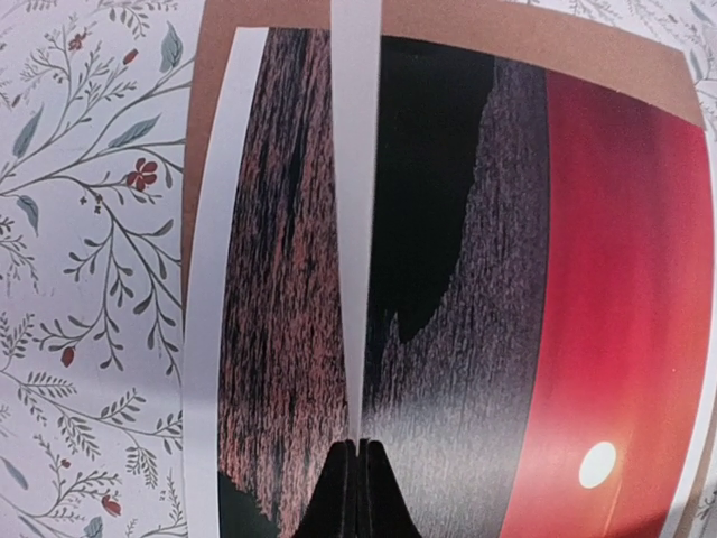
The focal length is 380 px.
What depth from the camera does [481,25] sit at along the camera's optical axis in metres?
0.159

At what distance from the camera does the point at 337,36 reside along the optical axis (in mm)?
155

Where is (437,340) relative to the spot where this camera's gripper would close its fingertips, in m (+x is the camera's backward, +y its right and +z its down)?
(-0.055, 0.033, -0.021)

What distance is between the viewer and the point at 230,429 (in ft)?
0.471

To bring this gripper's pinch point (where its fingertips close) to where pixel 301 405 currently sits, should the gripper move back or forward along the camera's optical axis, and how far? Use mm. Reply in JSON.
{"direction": "forward", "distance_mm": 52}

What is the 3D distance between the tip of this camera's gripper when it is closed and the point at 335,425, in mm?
54

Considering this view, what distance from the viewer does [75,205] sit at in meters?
0.147

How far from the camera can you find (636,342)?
0.153m

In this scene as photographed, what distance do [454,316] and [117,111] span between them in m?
0.182

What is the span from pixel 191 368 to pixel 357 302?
75 mm

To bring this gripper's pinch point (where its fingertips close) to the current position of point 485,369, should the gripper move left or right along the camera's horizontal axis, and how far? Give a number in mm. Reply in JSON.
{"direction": "right", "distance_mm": 54}

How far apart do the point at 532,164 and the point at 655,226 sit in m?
0.082

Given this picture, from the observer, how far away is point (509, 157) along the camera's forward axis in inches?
6.08

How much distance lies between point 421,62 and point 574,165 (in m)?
0.086

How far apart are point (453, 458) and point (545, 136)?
15.1 cm

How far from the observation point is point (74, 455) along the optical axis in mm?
140

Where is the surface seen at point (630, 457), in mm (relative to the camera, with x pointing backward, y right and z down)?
(-150, 148, 104)

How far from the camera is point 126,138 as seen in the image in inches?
5.90

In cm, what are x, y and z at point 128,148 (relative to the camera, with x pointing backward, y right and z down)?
(-15.0, -10.5, -5.3)

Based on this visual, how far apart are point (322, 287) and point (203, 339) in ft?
0.175

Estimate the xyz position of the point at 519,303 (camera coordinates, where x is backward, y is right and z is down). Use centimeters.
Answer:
(-15.1, 6.9, 1.7)

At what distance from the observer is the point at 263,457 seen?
0.472ft
